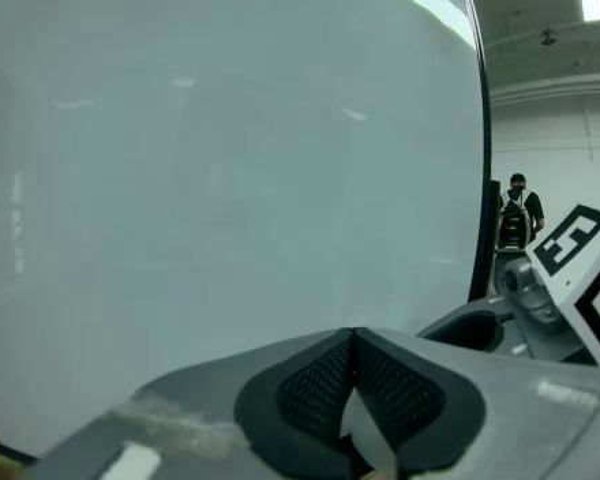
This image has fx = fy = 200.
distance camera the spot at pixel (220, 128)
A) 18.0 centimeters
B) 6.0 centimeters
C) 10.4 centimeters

C

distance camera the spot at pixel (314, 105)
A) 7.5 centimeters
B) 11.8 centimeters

B

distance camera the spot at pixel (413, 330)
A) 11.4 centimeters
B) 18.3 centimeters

B

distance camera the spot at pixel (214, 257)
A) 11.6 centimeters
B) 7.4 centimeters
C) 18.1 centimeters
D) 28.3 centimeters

A

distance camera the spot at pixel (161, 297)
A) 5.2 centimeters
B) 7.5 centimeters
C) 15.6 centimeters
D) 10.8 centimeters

D

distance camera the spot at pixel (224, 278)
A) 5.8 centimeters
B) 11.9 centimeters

B

